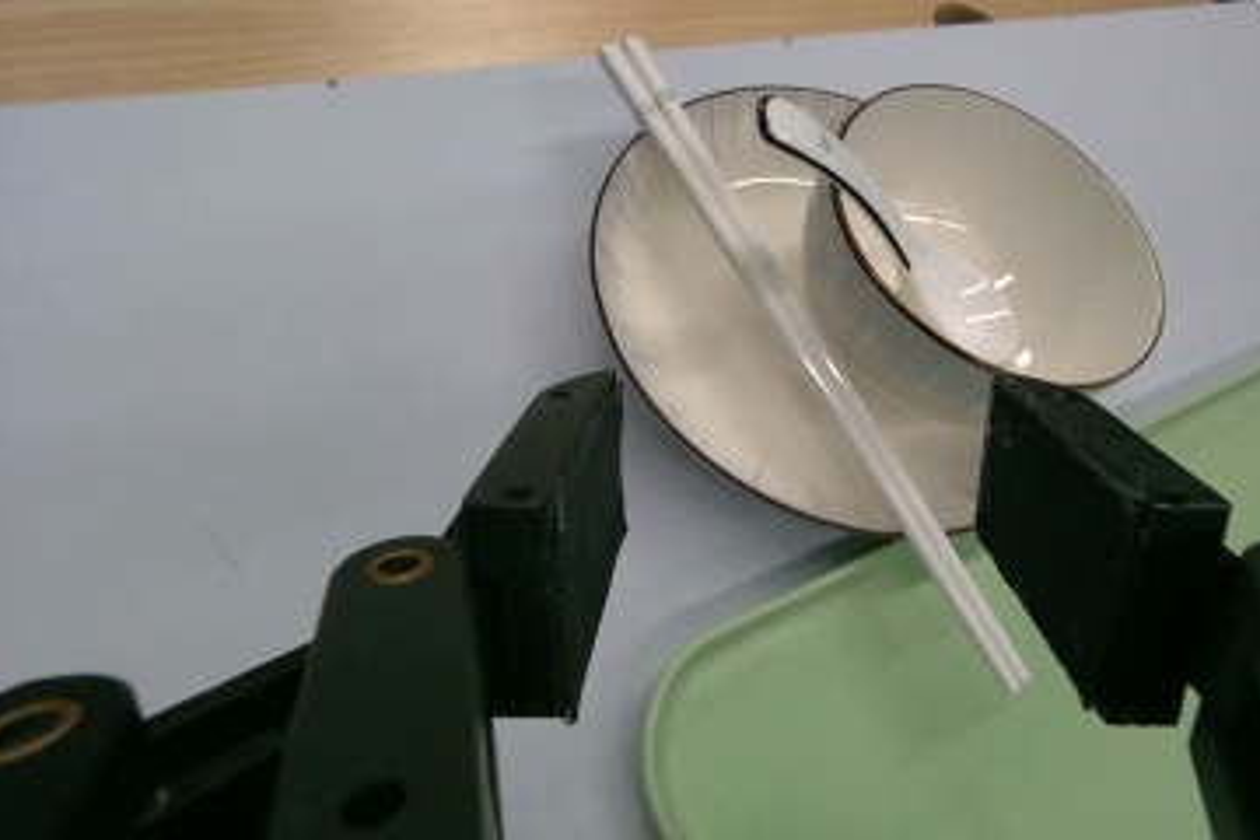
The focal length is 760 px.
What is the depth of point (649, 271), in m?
0.265
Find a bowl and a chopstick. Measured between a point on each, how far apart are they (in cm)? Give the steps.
Bowl: at (992, 183), depth ≈ 26.8 cm
Chopstick: at (631, 71), depth ≈ 27.0 cm
Difference in the image plane ≈ 13.4 cm
Depth difference = 27.0 − 26.8 = 0.2 cm
Total distance = √(difference in the image plane² + depth difference²) = √(13.4² + 0.2²) = 13.4 cm
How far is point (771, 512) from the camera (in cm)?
24.7
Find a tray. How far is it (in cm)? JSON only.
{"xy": [838, 729], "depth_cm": 21.9}
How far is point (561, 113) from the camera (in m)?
0.303
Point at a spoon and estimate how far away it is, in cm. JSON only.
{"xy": [960, 302], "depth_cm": 26.1}
